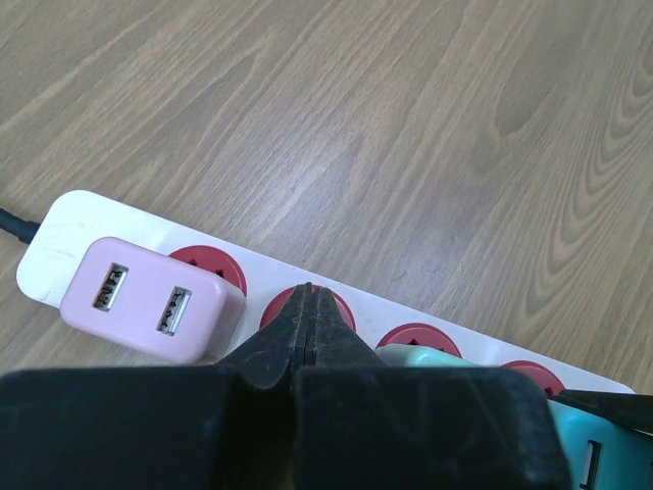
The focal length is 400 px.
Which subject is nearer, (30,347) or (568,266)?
(30,347)

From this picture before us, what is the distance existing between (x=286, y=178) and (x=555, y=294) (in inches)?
6.61

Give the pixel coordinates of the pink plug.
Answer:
(154,301)

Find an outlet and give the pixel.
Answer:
(343, 310)

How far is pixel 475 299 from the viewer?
8.60 inches

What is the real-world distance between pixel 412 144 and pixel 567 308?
0.131 m

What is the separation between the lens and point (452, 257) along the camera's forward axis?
0.220 m

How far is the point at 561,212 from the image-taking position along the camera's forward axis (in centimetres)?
24.1

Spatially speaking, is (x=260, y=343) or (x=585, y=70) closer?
(x=260, y=343)

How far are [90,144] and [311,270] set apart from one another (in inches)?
4.77

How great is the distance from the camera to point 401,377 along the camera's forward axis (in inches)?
1.35

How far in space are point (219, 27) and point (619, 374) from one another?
0.299m

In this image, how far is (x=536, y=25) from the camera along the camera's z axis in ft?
0.860

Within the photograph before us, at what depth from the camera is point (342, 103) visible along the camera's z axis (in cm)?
22.0

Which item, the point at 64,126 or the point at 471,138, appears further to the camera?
the point at 471,138

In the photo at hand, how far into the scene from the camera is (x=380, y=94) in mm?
227

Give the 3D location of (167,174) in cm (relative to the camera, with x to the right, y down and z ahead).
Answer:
(-7.8, -3.7, 19.3)

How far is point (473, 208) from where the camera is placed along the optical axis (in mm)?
228

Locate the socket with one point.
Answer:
(92, 215)

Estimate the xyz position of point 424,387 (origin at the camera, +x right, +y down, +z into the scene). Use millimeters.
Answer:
(8, 12, 34)
